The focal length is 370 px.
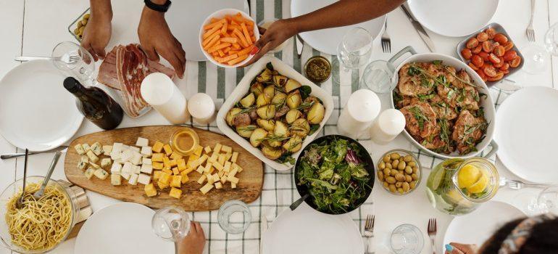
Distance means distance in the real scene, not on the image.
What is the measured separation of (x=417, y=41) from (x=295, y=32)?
1.78 ft

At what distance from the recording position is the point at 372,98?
117 centimetres

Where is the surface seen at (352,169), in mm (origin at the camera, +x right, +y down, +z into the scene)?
(249, 144, 1257)

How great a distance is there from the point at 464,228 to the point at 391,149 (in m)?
0.38

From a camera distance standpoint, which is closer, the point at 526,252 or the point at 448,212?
the point at 526,252

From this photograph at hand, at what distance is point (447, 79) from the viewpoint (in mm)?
1362

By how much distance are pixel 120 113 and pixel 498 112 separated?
1433 millimetres

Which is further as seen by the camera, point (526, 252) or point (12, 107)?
point (12, 107)

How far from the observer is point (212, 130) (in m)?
1.39

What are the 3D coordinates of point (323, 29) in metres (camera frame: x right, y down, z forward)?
(0.16, -0.35, 1.35)

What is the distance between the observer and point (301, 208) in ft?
4.34

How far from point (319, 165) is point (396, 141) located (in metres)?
0.34

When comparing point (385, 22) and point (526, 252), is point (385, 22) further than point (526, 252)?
Yes

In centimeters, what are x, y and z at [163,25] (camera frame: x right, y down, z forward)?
(-40, -35, 129)

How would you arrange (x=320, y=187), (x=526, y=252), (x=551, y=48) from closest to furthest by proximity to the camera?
(x=526, y=252) < (x=320, y=187) < (x=551, y=48)

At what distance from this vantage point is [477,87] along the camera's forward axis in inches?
53.8

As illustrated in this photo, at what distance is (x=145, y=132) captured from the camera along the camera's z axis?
1386 mm

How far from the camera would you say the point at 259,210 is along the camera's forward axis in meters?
1.35

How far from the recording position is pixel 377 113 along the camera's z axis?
1182 millimetres

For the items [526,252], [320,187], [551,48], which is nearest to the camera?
[526,252]

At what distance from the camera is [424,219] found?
1.37m

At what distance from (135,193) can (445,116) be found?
116cm

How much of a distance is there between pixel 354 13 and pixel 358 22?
0.16 ft
